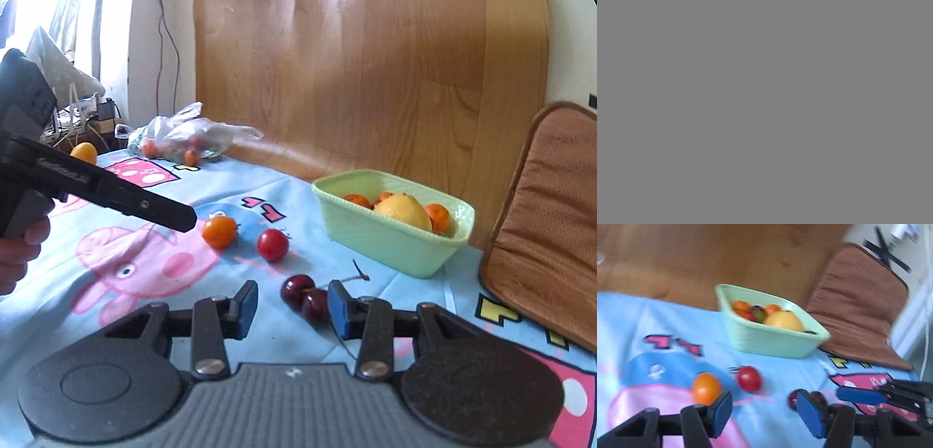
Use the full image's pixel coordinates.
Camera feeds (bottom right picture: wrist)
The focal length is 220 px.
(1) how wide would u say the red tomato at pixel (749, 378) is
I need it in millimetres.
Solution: Approximately 29 mm.
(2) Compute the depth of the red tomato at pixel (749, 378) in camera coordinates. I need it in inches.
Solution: Its depth is about 9.0 in.
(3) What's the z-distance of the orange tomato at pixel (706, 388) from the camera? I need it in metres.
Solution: 0.188 m, roughly.
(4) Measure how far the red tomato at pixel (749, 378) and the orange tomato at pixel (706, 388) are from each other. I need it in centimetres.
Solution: Around 5.4 cm, point to point.
